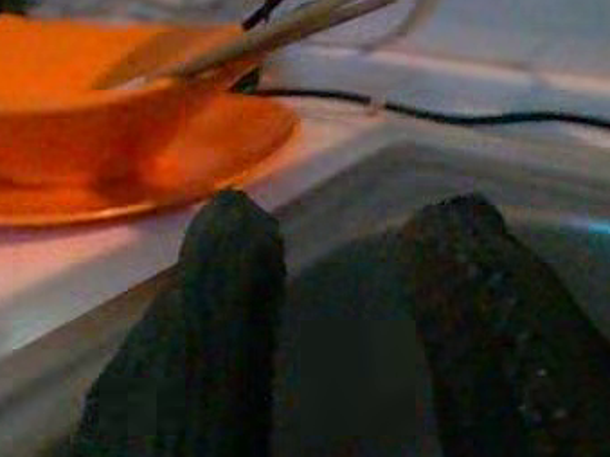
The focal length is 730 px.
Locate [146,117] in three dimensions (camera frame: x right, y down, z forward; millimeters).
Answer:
(-66, -46, 296)

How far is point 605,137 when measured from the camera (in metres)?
0.38

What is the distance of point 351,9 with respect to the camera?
250 mm

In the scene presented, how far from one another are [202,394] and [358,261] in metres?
0.24

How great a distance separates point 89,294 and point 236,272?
0.19 metres

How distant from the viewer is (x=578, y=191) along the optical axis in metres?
0.34

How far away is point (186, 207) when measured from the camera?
1.060 feet

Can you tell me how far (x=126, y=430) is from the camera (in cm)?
6.3

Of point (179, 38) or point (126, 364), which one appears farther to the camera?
point (179, 38)

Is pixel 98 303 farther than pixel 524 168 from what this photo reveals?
No

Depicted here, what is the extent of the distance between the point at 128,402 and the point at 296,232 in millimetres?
240

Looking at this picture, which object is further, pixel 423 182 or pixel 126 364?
pixel 423 182

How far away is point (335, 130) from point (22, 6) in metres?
0.35

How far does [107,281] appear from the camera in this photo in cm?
26.7

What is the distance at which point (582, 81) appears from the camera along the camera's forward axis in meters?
0.39

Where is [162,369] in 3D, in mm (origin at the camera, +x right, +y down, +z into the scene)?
(-13, 13, 67)

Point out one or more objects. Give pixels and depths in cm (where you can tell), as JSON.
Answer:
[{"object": "orange bowl", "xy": [15, 96]}, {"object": "orange plate", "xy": [191, 148], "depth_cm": 35.4}]

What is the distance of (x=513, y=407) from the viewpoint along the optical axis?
0.217 feet
